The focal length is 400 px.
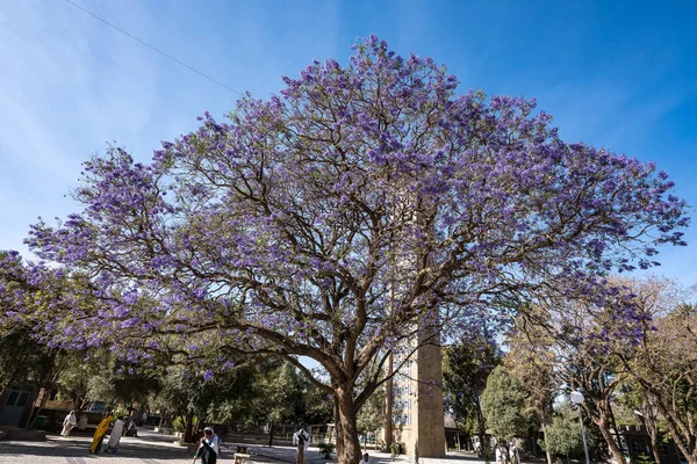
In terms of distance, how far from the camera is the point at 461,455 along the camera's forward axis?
1561 inches

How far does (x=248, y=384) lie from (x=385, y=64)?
59.4 feet

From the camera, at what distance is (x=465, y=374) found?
40125mm

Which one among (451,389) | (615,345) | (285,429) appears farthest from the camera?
(285,429)

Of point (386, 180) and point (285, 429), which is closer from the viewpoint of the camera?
point (386, 180)

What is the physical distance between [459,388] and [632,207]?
121 ft

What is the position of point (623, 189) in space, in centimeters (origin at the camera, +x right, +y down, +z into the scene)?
(583, -90, 851)

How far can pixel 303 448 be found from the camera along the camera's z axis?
14523 mm

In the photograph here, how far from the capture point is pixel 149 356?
990 centimetres

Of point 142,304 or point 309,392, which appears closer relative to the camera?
point 142,304

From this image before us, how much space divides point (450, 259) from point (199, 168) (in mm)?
6451

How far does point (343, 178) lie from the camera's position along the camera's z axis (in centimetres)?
901

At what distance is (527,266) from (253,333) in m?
6.75

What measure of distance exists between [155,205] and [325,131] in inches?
177

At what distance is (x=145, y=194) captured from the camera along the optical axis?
945cm

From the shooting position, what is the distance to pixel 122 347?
10.1 metres

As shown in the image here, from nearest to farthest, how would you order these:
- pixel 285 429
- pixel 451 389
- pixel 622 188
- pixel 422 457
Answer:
pixel 622 188
pixel 422 457
pixel 451 389
pixel 285 429

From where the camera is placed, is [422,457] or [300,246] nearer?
[300,246]

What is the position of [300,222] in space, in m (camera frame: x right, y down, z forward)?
(-1.26, -0.26, 10.52)

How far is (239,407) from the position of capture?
2108cm

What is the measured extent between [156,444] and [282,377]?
18614mm

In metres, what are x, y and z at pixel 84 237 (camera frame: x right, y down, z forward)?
(-5.85, 0.12, 8.88)

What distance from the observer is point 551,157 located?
851 cm
